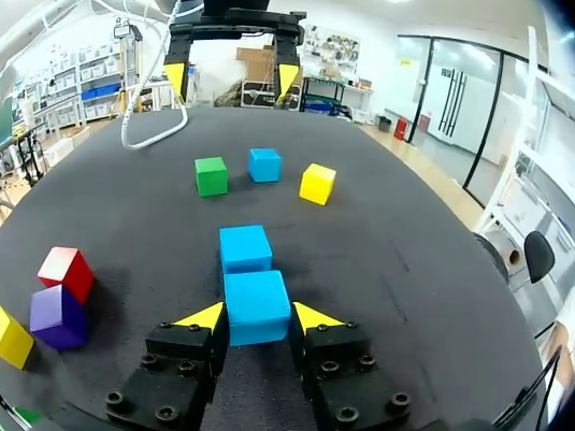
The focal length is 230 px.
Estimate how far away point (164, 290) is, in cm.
14.1
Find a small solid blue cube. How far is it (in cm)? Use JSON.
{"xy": [258, 306], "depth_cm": 10.0}
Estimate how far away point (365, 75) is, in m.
3.700
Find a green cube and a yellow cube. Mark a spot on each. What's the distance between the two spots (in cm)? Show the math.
Green cube: at (211, 169), depth ≈ 21.7 cm
Yellow cube: at (318, 177), depth ≈ 22.6 cm
Offset in the image plane ≈ 10.9 cm
Depth offset = 22.6 - 21.7 = 0.9 cm
Distance = √(offset in the image plane² + depth offset²) = √(10.9² + 0.9²) = 10.9 cm
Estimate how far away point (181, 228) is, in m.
0.190
